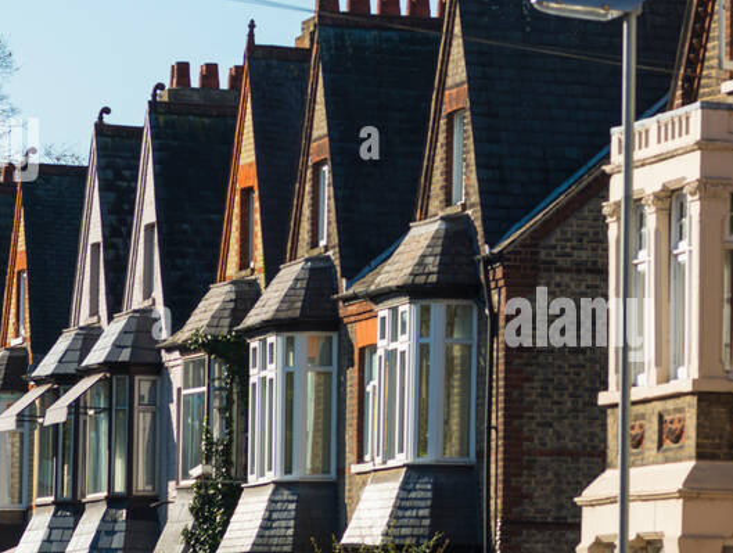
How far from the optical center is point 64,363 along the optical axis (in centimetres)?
5446

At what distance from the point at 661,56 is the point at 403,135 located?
6.36m

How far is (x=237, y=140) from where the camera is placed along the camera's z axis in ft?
162

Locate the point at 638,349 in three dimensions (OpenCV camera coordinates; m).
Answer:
(2.93, 0.79, 30.72)

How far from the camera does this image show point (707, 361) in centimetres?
2925

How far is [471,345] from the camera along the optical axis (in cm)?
3924

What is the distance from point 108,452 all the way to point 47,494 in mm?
4343

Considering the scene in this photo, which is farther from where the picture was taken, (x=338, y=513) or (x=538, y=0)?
(x=338, y=513)

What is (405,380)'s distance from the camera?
130 feet

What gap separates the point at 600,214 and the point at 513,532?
174 inches

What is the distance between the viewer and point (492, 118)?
3963 centimetres

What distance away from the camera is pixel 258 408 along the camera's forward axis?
44.5 metres

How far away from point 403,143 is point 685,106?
521 inches

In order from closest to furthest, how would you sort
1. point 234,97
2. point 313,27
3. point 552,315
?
point 552,315, point 313,27, point 234,97

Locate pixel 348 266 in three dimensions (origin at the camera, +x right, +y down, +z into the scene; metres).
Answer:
(-0.27, -0.15, 43.37)

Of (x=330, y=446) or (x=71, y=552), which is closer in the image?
(x=330, y=446)

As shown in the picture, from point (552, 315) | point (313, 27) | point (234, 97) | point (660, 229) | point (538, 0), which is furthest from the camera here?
point (234, 97)

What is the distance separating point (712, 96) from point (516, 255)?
636 cm

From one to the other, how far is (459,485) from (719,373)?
9.91 m

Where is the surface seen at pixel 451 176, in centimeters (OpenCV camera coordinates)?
(121, -142, 4080)

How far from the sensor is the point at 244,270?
1909 inches

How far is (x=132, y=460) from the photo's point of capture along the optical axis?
2009 inches
